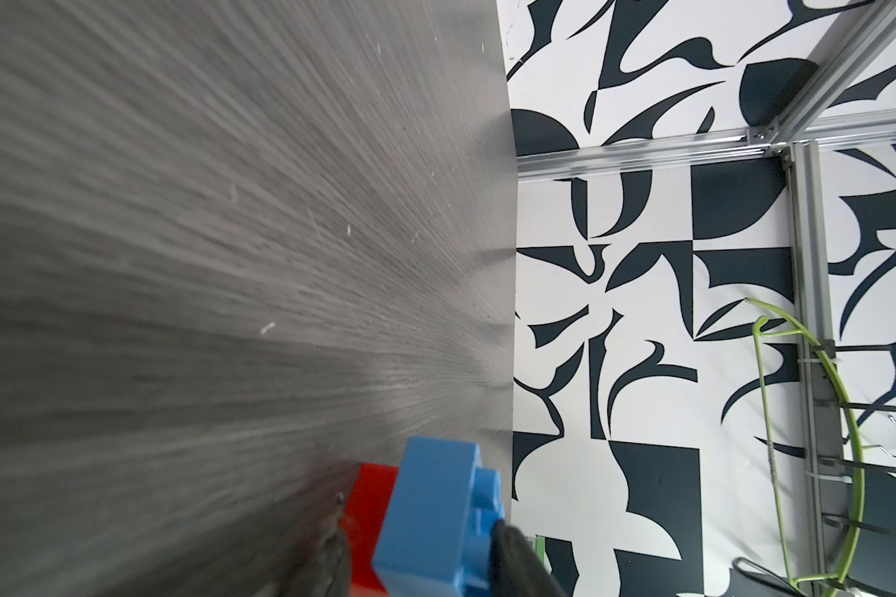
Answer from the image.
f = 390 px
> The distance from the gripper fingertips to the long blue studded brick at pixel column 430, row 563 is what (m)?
0.017 m.
